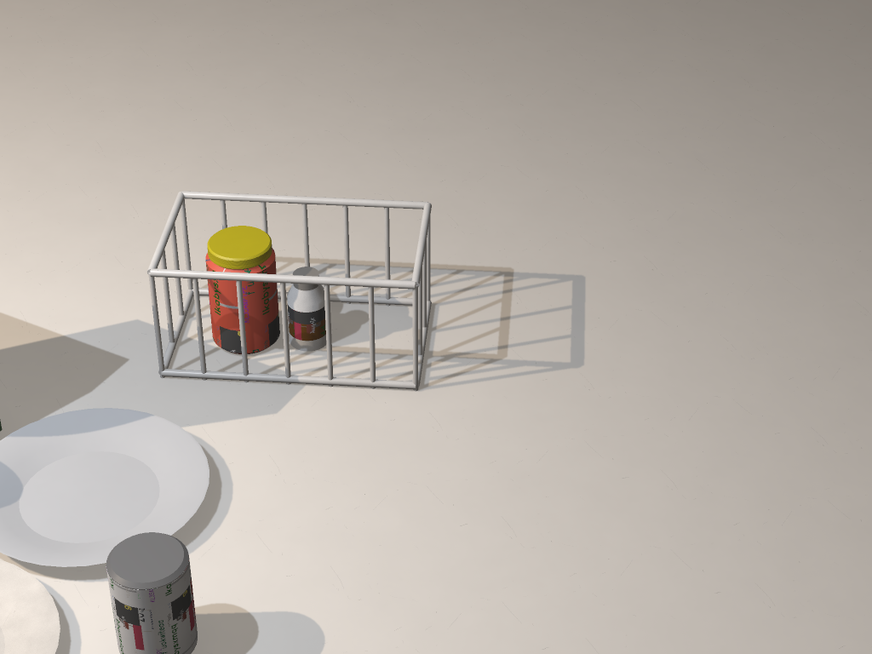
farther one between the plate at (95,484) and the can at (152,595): The plate
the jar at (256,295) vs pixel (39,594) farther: The jar at (256,295)
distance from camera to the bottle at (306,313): 1.94 m
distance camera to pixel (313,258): 2.14 m
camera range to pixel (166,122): 2.42 m
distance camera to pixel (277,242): 2.17 m
